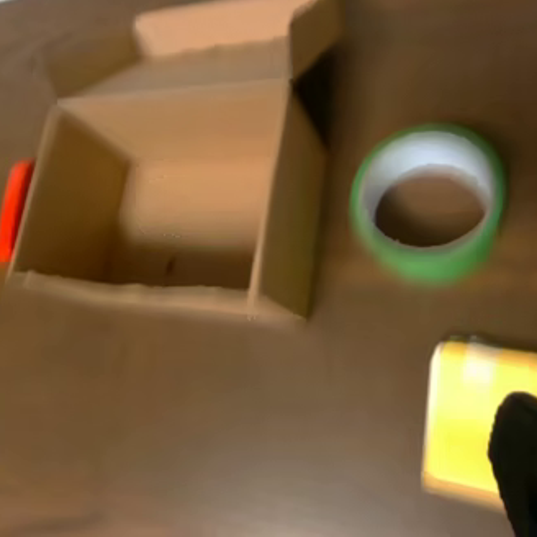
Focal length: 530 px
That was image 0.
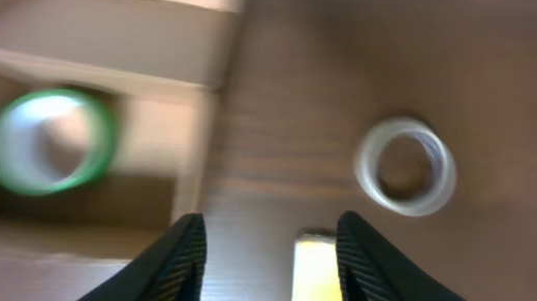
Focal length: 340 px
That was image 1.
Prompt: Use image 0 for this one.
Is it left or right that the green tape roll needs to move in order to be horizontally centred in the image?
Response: Left

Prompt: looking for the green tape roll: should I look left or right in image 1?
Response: Left

